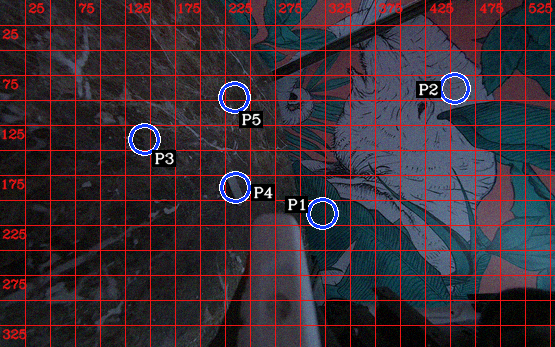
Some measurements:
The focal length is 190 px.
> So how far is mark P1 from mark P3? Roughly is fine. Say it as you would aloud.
Sixty-seven centimetres.
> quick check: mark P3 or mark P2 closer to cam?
Mark P3.
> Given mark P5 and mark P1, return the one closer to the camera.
Mark P5.
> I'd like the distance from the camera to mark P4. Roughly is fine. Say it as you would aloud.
Thirty-three centimetres.
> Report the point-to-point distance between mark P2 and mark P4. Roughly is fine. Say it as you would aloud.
Seventy-six centimetres.
